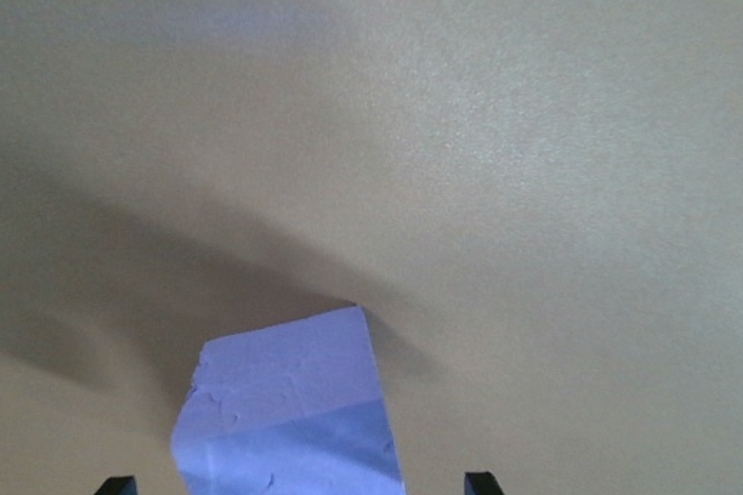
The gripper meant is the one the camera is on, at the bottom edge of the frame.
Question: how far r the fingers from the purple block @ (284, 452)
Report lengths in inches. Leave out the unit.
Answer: 0.7

